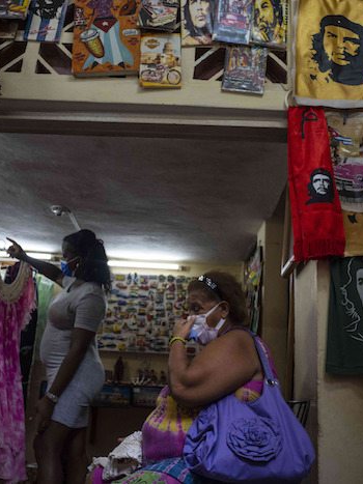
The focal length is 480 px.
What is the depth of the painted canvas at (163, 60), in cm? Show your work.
Endpoints: (160, 33), (160, 87)
Real span ≈ 31.8 cm
Span in the image = 87 - 33 = 54 px
Depth = focal length × real span / span in the image = 480 × 31.8 / 54 = 282.7 cm
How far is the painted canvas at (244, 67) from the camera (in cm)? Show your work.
Endpoints: (247, 46), (242, 93)
Real span ≈ 27.3 cm
Span in the image = √((247 - 242)² + (93 - 46)²) = 47 px
Depth = focal length × real span / span in the image = 480 × 27.3 / 47 = 278.8 cm
